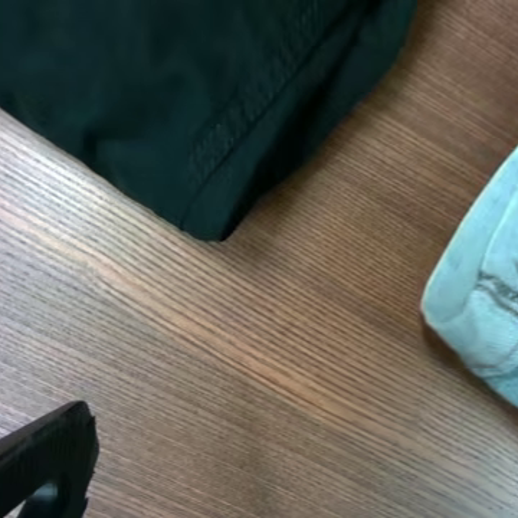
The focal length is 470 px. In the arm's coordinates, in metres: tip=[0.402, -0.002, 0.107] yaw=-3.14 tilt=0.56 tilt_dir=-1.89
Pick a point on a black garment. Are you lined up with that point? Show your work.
Black garment: at (192, 92)
Spot straight below the gripper: (271, 353)
Gap right in the image ≈ -0.034 m
Gap up in the image ≈ 0.096 m
Image right, in the arm's axes = (cos(yaw), sin(yaw)) = (cos(-3.14), sin(-3.14)) = (-1.000, -0.002)
Image up, in the arm's axes = (-sin(yaw), cos(yaw)) = (0.002, -1.000)
Move = gap right · image right + gap up · image up = -0.034 · (-1.000, -0.002) + 0.096 · (0.002, -1.000) = (0.034, -0.096) m
Goal = tip + move = (0.402, -0.002) + (0.034, -0.096) = (0.436, -0.098) m
Length of the move = √(0.034² + (-0.096)²) = 0.102 m
Lined up (within 0.02 m)? 0.102 ≥ 0.02, so no
